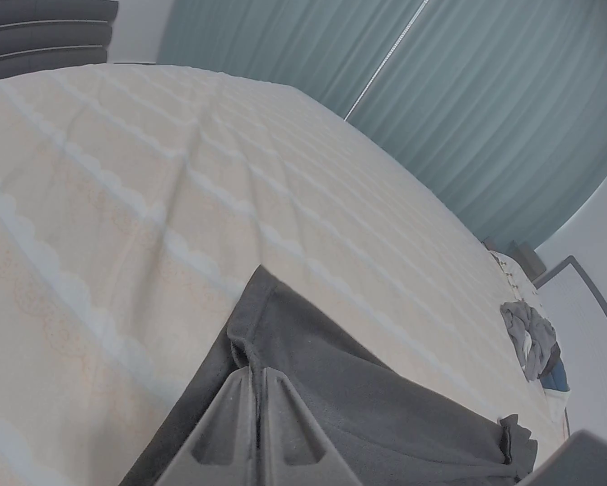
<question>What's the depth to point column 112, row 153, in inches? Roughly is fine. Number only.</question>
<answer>6</answer>
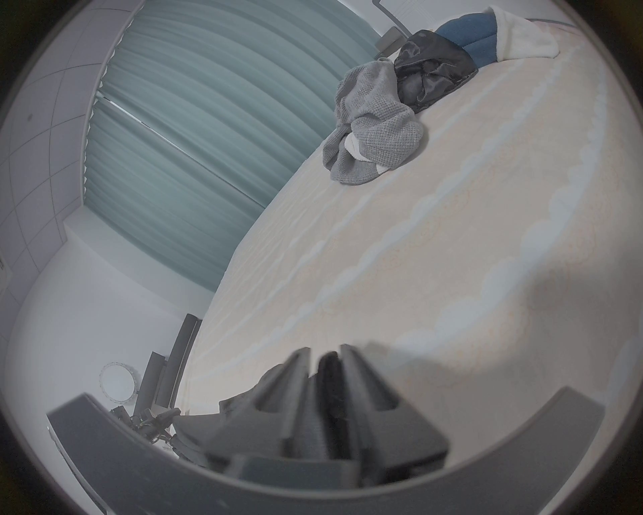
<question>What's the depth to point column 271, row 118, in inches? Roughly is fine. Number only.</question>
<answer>42</answer>
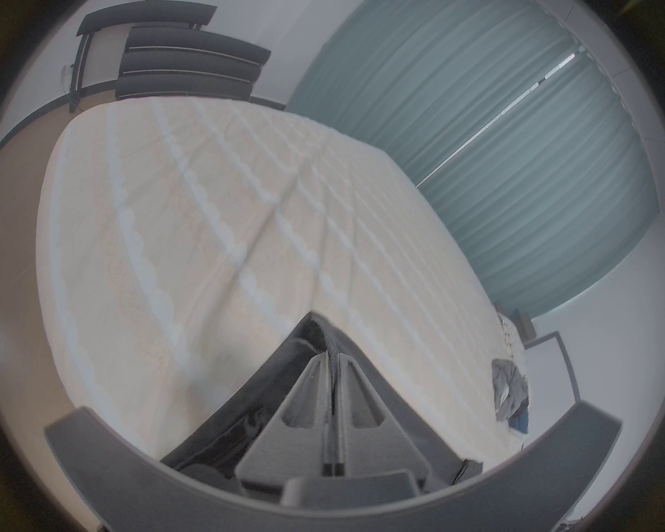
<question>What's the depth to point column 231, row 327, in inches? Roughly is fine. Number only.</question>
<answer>5</answer>
